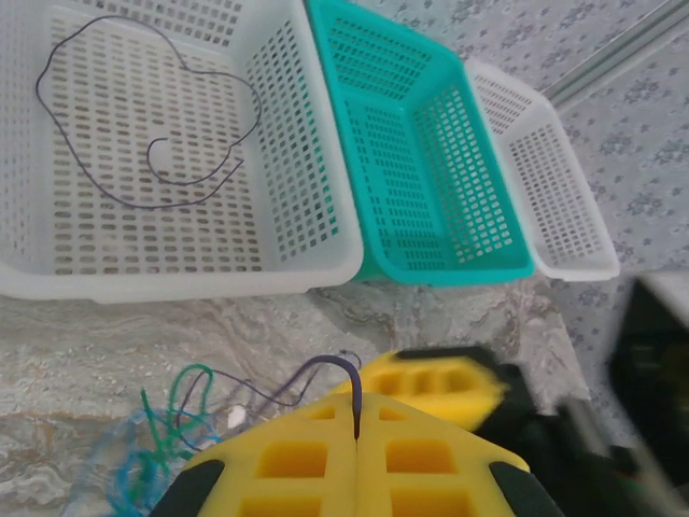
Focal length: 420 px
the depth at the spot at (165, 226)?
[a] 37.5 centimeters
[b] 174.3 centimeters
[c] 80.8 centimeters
a
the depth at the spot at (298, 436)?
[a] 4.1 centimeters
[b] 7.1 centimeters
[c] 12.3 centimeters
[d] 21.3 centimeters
b
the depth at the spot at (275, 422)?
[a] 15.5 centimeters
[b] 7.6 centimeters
b
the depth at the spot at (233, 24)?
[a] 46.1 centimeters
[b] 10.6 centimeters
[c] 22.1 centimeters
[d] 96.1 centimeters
a
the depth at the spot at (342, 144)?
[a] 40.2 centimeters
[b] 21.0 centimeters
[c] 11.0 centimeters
a
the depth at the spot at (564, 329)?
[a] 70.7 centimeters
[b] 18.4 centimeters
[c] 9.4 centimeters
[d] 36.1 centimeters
a
